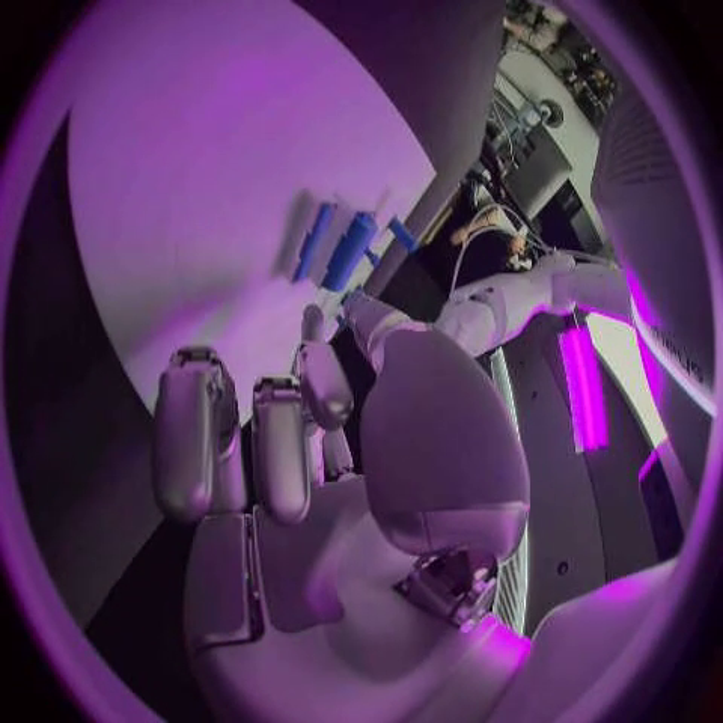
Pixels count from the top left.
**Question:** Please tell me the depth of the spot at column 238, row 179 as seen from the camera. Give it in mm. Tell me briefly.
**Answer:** It's 64mm away.

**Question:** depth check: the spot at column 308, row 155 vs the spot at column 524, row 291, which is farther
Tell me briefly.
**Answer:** The spot at column 524, row 291 is farther.

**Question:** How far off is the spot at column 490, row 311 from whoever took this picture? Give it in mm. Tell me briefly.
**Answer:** 312mm or so.

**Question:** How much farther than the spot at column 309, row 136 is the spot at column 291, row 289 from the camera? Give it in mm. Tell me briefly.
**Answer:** About 95mm further away.

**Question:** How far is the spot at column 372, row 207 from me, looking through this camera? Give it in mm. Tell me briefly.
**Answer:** About 182mm from the camera.

